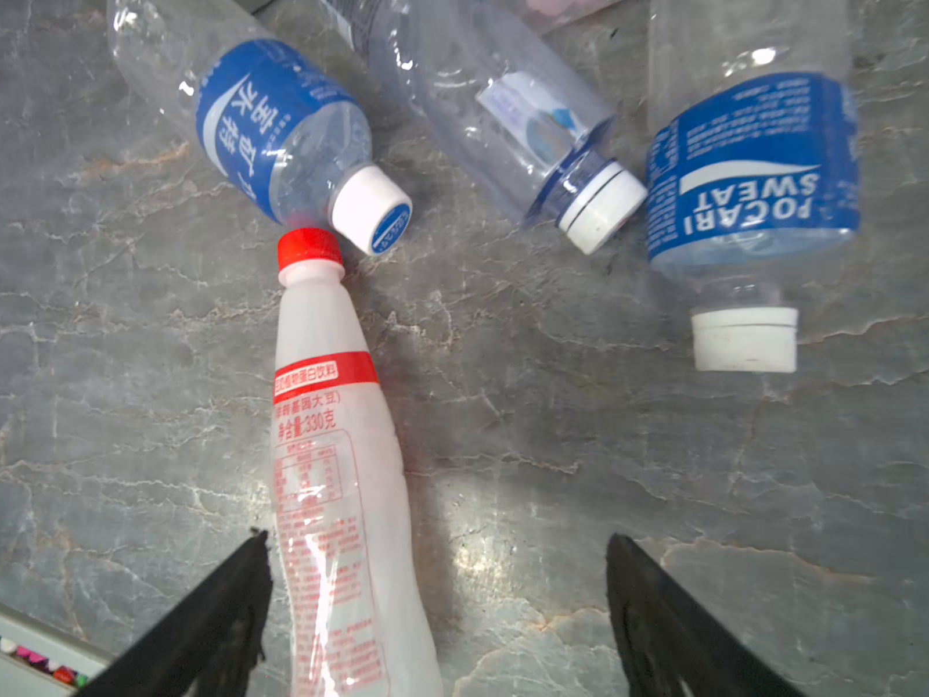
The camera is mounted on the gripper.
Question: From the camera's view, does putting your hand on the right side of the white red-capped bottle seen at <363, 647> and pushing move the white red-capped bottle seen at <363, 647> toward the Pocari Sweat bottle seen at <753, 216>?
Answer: No

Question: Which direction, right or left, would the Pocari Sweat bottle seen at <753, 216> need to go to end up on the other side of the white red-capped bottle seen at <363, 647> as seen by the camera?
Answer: Left

